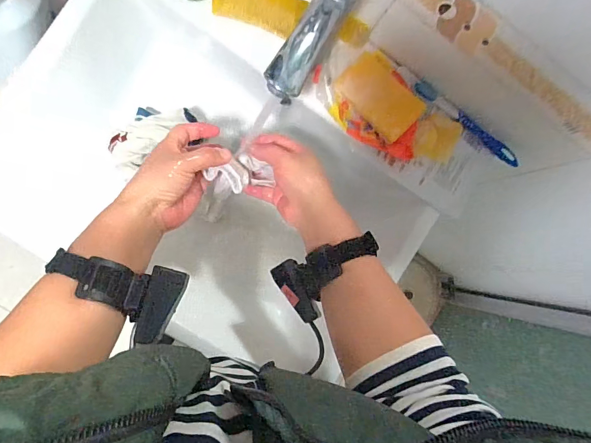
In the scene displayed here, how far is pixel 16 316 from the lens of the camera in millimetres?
272

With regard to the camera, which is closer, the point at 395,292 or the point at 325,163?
the point at 395,292

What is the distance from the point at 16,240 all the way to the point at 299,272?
377mm

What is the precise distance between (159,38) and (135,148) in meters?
0.152

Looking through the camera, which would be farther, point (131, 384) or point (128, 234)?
point (128, 234)

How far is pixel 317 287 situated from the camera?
0.383 metres

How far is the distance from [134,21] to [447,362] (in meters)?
0.521

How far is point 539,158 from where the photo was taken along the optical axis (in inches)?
21.13

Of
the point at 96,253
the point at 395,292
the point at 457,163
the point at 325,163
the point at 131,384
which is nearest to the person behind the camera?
the point at 131,384

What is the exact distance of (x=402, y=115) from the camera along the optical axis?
1.602 feet

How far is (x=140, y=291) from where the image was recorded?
1.074ft

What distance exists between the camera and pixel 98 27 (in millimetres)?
474

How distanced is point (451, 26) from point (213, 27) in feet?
0.956

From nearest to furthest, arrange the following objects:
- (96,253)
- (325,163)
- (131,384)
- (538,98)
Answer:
(131,384) < (96,253) < (538,98) < (325,163)

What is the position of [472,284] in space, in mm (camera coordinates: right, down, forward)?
(509, 190, 1147)

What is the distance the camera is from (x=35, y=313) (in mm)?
275

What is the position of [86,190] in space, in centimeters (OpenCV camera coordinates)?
(-29.3, -4.1, 52.6)

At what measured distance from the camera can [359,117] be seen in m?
0.507

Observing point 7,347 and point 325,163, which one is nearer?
point 7,347

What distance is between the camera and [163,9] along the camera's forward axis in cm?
50.1

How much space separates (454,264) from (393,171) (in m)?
0.784

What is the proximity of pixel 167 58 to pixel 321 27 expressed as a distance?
246 millimetres

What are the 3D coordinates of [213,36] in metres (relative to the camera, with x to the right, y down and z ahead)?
(-0.112, -0.243, 0.533)
